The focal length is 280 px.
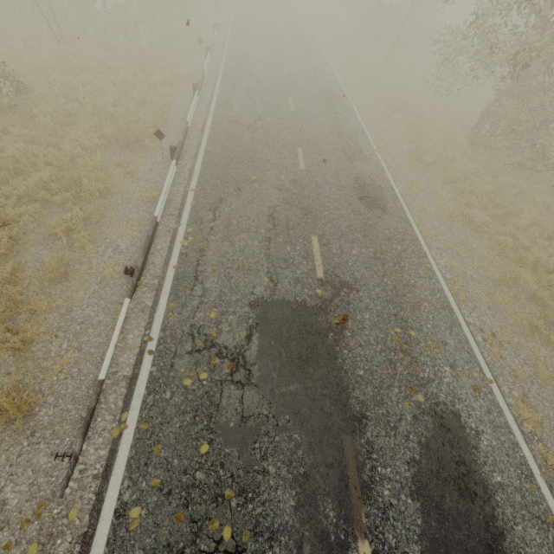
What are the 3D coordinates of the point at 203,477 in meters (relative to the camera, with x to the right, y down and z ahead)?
(-1.12, 3.06, 4.23)

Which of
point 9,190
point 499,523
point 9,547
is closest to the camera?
point 9,547

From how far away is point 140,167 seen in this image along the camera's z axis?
356 inches

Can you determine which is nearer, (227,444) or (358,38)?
(227,444)

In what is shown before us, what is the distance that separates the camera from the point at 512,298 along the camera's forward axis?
8086 mm

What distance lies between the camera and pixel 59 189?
7.77 meters

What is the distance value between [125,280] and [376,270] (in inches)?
248

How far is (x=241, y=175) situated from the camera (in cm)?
927

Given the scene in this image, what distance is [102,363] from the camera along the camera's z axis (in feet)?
17.1

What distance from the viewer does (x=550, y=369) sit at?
6766 millimetres

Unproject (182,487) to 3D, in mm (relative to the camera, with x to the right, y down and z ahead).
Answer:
(-1410, 3136, 4121)

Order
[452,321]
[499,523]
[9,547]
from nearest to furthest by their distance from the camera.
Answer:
1. [9,547]
2. [499,523]
3. [452,321]

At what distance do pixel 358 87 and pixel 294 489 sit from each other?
2070cm

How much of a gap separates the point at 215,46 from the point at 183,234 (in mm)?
17724

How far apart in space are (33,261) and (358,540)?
8.23m

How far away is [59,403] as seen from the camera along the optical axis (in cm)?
471

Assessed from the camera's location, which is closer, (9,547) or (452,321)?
(9,547)

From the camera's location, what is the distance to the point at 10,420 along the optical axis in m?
4.46

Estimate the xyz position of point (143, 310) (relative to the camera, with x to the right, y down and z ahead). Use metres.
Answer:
(-2.87, 0.72, 5.95)

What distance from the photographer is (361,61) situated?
68.2 ft

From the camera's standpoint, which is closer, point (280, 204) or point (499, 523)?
point (499, 523)

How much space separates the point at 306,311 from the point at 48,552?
5.37m

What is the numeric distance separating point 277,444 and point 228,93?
14.7 meters
